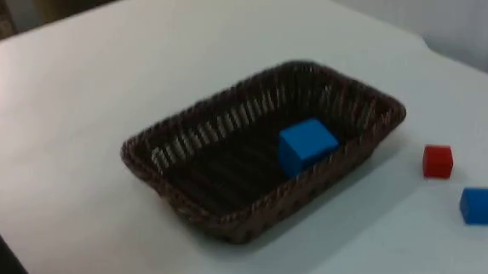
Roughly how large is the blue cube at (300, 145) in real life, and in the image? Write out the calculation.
Real size ≈ 6.4 cm
Edge pixels: (279, 159), (326, 129)
Size in pixels = √((326 − 279)² + (159 − 129)²) = 56 px
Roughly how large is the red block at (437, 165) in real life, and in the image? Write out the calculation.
Real size ≈ 3.7 cm
Edge pixels: (437, 145), (437, 177)
Size in pixels = 177 − 145 = 32 px
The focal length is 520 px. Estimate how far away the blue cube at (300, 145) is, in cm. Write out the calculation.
Depth = focal length × real size / size in pixels = 520 × 6.4 / 56 = 59.4 cm
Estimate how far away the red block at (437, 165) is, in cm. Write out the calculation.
Depth = focal length × real size / size in pixels = 520 × 3.7 / 32 = 60.1 cm
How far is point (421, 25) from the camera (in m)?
0.857
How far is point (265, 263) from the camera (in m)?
0.521
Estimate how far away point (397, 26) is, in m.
0.894
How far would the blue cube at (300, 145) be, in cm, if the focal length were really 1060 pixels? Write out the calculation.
Depth = focal length × real size / size in pixels = 1060 × 6.4 / 56 = 121.1 cm
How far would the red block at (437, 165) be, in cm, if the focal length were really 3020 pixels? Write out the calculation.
Depth = focal length × real size / size in pixels = 3020 × 3.7 / 32 = 349.2 cm
